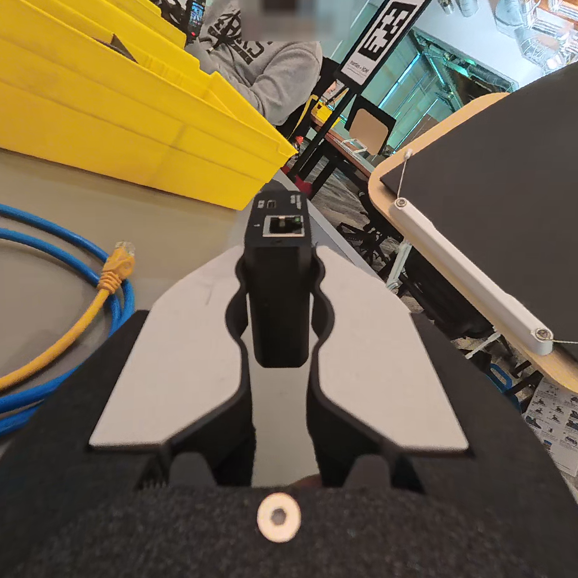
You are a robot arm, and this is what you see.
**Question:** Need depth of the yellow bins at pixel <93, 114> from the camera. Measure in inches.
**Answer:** 10.1

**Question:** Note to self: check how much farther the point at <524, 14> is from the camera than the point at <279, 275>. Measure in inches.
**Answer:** 146.0

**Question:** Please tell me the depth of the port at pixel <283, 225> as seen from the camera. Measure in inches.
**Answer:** 4.6

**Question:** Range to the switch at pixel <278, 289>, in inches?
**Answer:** 4.5

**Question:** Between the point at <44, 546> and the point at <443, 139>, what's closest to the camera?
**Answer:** point at <44, 546>

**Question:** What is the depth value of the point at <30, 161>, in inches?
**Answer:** 10.3

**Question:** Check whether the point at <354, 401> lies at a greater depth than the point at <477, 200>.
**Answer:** No.

